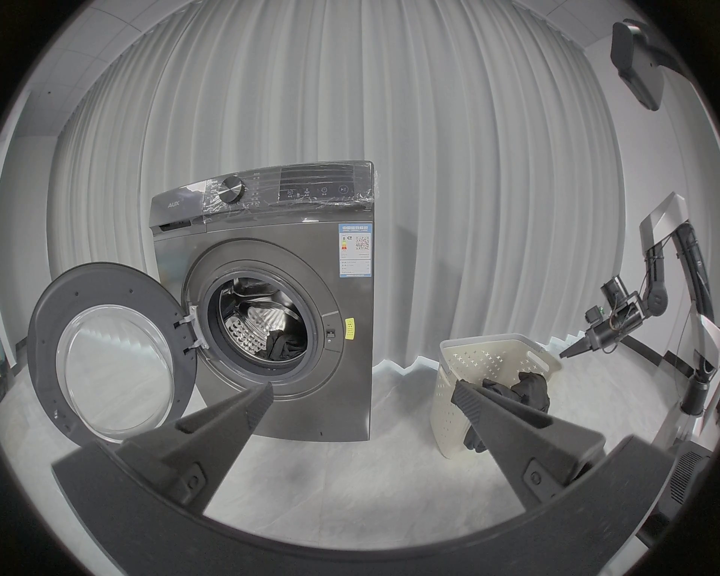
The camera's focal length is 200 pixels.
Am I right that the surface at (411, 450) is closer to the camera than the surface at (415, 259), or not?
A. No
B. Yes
B
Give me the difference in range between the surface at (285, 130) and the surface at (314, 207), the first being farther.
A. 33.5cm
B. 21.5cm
A
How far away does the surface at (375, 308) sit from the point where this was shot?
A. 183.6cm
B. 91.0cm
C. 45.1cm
B
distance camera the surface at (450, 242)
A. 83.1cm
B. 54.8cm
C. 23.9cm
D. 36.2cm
A
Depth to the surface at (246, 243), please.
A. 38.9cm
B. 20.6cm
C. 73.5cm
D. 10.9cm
A
